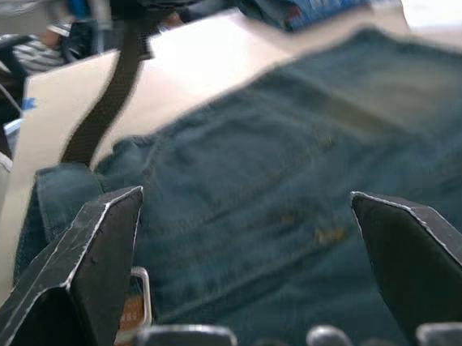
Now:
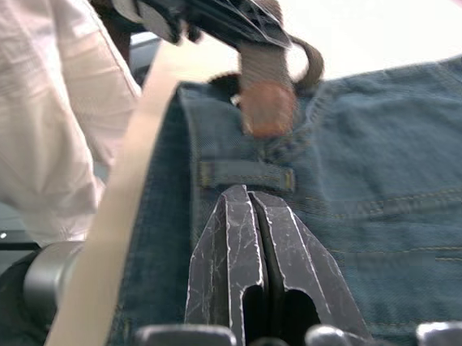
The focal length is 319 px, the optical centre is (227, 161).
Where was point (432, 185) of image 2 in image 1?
[245, 181]
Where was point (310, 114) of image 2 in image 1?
[151, 158]
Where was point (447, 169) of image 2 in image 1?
[255, 165]
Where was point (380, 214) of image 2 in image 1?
[212, 216]
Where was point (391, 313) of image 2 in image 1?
[223, 282]
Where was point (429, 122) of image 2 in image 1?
[241, 134]
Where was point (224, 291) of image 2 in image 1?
on the gripper
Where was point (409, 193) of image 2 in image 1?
[230, 192]
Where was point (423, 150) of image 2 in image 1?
[238, 156]
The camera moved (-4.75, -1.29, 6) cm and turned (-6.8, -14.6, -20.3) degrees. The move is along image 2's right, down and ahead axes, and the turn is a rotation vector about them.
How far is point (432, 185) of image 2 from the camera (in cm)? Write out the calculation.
Match in image 1: (245, 181)
Lens distortion: small
Without the rotation = (245, 181) rotated by (6.8, 14.6, 20.3) degrees = (326, 164)
Shift in x = 326 - 432 = -106 px
Pixels from centre = 326 - 227 = 99 px
Depth = (focal length · move right - pixels from centre · move ahead) / shift = (319 · (-4.75) - 99 · 6) / (-106) = (-1515.25 - 594) / (-106) = -2109.25 / (-106) = 19.9 cm
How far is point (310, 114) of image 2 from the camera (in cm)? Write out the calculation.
Match in image 1: (151, 158)
Lens distortion: small
Without the rotation = (151, 158) rotated by (6.8, 14.6, 20.3) degrees = (244, 109)
Shift in x = 244 - 310 = -66 px
Pixels from centre = 244 - 227 = 17 px
Depth = (focal length · move right - pixels from centre · move ahead) / shift = (319 · (-4.75) - 17 · 6) / (-66) = (-1515.25 - 102) / (-66) = -1617.25 / (-66) = 24.5 cm
